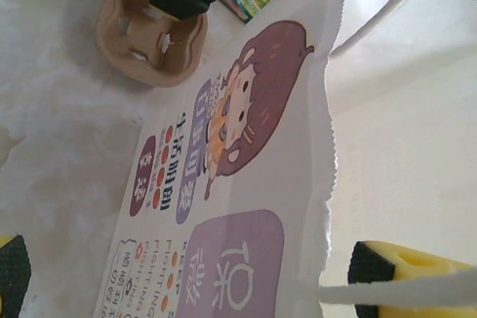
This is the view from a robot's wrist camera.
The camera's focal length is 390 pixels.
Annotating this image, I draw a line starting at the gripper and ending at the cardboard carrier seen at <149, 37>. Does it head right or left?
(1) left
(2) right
(1)

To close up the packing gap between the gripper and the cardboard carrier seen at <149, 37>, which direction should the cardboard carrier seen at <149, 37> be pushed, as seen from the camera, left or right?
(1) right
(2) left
(1)

